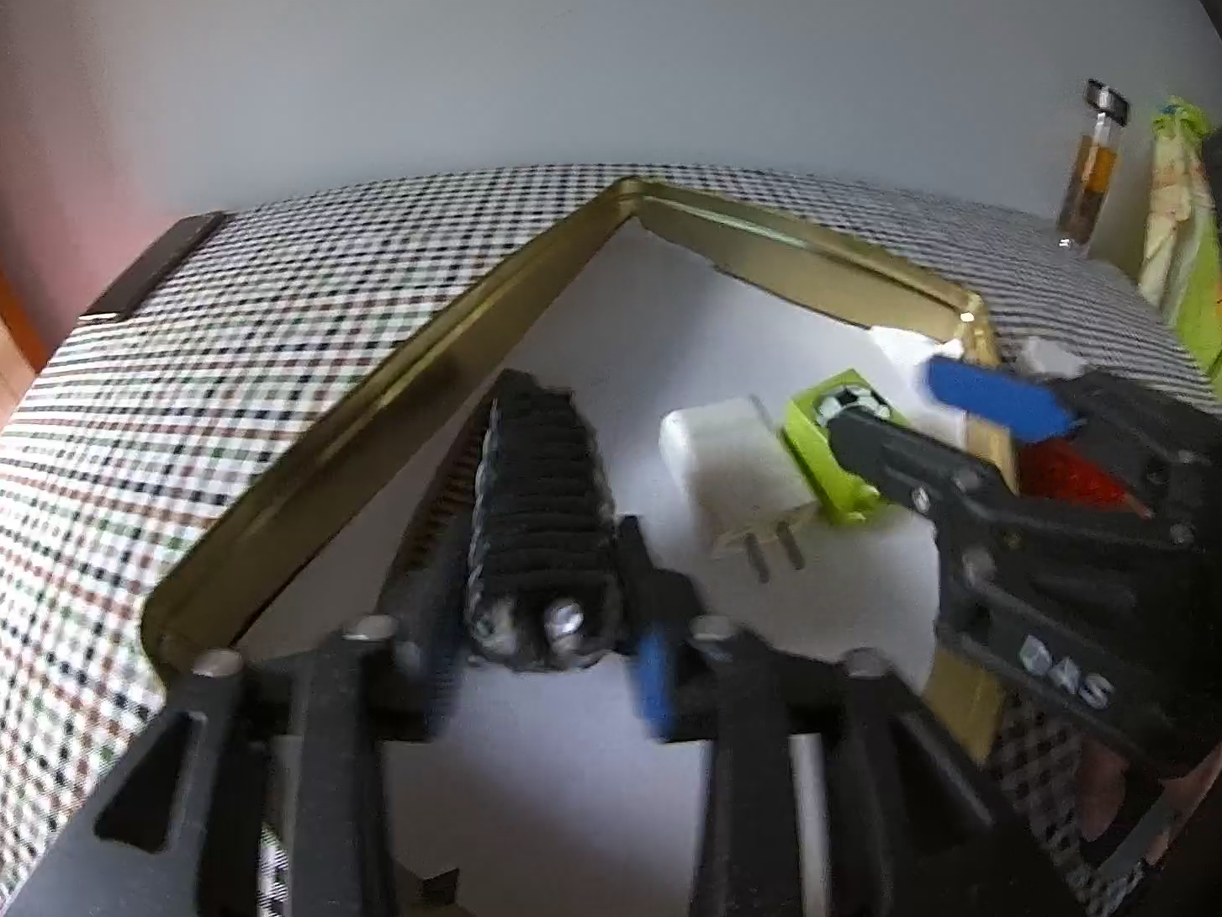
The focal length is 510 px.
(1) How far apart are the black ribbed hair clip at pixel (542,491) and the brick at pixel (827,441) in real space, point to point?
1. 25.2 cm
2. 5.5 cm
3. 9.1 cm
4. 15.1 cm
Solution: 3
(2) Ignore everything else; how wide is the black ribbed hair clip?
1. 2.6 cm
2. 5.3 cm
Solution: 1
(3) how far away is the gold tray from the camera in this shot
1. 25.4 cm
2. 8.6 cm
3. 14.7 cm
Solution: 3
